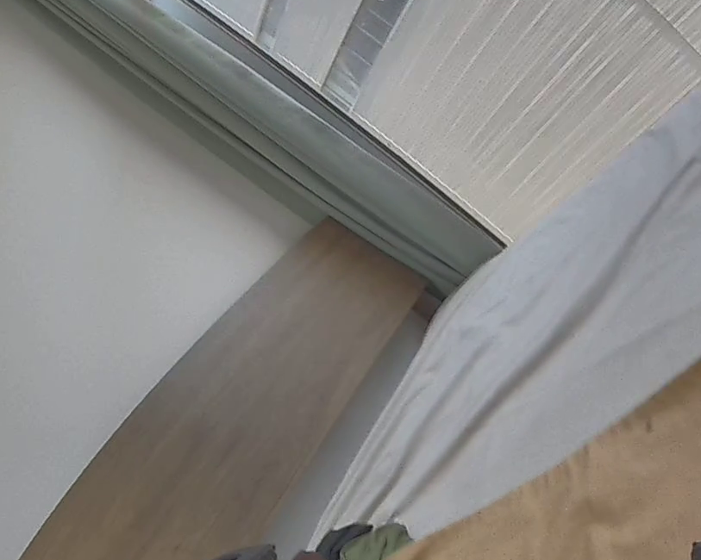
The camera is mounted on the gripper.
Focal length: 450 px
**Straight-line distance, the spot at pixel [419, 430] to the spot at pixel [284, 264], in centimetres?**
72.7

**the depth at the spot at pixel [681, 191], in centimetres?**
43.3

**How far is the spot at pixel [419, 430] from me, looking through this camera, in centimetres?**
72.9

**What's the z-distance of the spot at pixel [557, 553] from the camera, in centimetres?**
21.2

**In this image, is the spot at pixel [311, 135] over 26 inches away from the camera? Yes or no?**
yes

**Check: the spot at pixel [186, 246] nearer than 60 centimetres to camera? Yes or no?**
no

